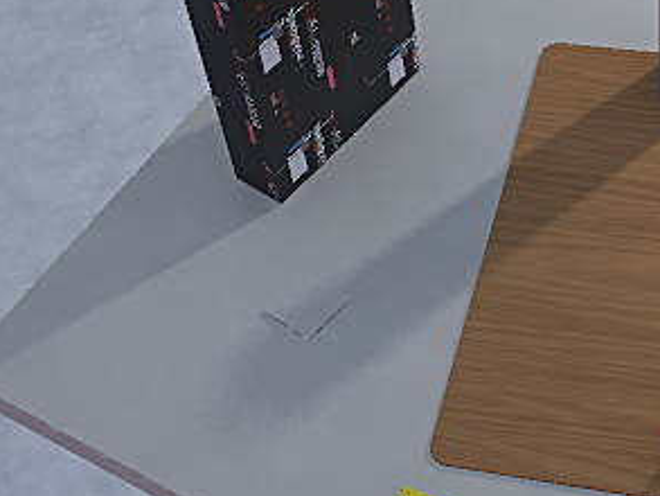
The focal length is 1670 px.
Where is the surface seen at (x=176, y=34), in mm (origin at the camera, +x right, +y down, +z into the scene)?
(-267, -372, 2918)

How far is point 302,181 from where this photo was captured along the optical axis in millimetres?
1393

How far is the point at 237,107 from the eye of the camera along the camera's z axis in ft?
4.313

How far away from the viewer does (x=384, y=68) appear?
55.54 inches

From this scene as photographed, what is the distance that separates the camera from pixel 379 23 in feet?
4.507

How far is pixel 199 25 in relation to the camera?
1263mm

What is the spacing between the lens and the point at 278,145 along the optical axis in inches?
52.79

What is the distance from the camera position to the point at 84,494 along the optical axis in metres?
2.360

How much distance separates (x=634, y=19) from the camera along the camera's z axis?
1458 millimetres

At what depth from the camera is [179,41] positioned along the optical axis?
2906mm
